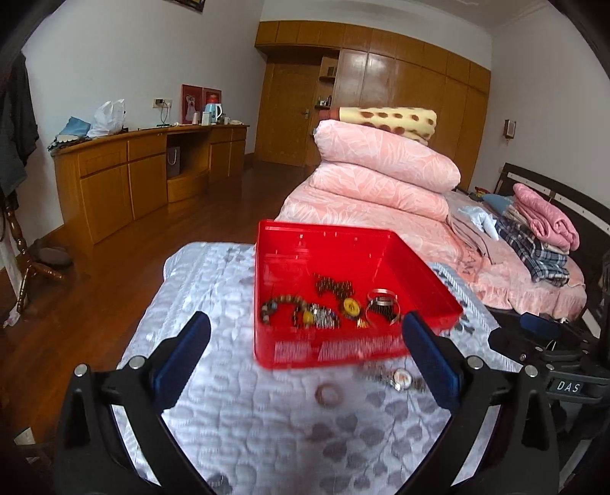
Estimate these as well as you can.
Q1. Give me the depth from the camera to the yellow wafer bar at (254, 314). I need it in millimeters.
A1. yellow wafer bar not visible

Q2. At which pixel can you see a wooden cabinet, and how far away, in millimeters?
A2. (145, 171), 1272 millimetres

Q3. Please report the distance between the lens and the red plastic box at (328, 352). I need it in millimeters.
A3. 217

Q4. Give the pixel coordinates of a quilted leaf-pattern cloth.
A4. (267, 438)

